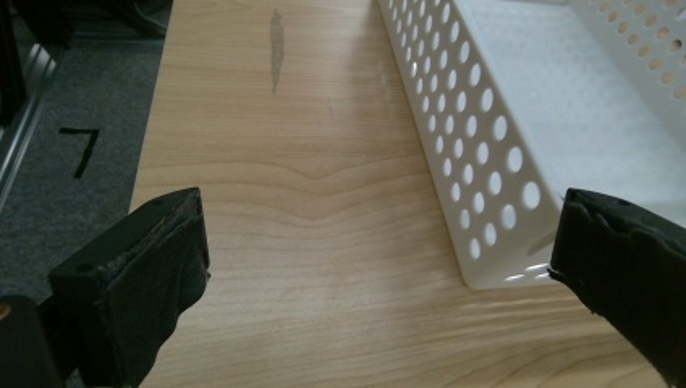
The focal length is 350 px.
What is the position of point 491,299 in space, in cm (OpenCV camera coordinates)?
(7.1, 5.1, 16.8)

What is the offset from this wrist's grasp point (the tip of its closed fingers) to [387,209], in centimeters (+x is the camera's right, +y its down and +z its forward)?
(1.4, 0.1, 7.4)

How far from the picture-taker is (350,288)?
0.162 m

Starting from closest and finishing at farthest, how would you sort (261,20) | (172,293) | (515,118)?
(172,293) → (515,118) → (261,20)

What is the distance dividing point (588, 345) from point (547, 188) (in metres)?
0.106

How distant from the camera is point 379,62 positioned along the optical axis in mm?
252

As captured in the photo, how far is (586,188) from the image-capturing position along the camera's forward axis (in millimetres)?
213

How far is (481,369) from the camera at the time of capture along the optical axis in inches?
5.93

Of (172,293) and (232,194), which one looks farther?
(232,194)

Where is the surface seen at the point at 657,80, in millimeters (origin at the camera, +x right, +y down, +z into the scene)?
(235, -85, 260)

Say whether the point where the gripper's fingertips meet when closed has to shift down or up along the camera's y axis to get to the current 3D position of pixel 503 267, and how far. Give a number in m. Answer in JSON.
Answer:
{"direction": "down", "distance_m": 0.022}

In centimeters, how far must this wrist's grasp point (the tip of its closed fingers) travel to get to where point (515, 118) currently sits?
6.1

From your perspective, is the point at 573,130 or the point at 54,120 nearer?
the point at 573,130

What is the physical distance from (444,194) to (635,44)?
0.232 m

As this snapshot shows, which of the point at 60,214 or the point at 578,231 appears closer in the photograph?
the point at 578,231

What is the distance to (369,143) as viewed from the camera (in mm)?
210

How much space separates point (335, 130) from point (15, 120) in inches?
44.16

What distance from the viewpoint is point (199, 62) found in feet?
0.743

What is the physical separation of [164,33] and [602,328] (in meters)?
1.359

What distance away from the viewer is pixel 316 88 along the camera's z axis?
229 millimetres

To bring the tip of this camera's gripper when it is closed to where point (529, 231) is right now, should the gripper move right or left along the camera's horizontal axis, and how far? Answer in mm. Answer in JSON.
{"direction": "right", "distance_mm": 54}

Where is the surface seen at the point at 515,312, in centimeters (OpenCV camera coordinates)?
(8.2, 5.7, 16.7)

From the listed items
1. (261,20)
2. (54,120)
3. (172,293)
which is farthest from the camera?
(54,120)

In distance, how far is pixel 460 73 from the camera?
0.159 m

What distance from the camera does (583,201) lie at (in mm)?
78

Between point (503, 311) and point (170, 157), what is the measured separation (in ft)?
0.607
